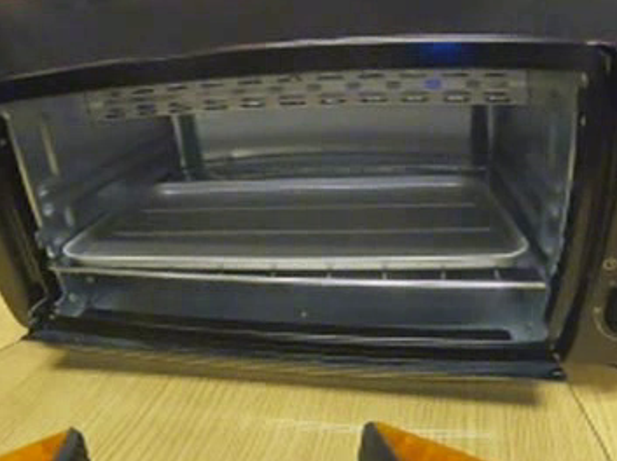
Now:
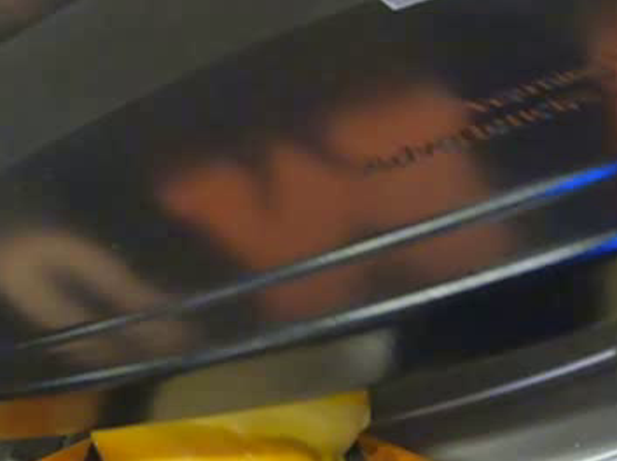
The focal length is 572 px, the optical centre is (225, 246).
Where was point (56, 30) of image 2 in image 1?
out of view
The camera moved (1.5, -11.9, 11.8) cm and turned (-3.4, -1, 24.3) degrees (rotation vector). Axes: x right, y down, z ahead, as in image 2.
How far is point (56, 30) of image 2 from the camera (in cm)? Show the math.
Same point in image 1: out of view, so can't triangulate
Depth by eye ≈ 68.2 cm
